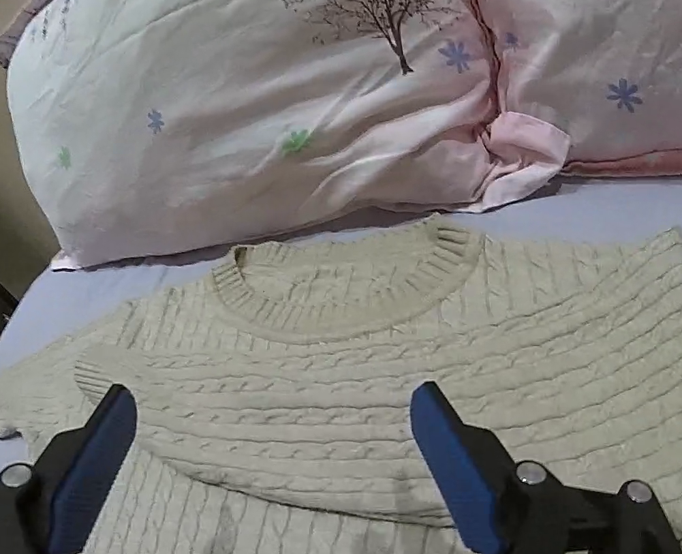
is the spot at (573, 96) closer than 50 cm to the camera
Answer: Yes.
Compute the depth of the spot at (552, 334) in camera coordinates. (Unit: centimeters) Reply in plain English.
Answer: The spot at (552, 334) appears at a camera distance of 18.6 cm.
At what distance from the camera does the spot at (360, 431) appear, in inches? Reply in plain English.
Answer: Along the camera's viewing axis, the spot at (360, 431) is 7.6 in out.
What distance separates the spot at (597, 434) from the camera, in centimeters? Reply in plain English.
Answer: Looking through the camera, the spot at (597, 434) is about 14.5 cm away.
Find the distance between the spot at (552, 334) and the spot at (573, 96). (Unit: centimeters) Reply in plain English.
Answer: From the spot at (552, 334) to the spot at (573, 96) it is 15.4 cm.
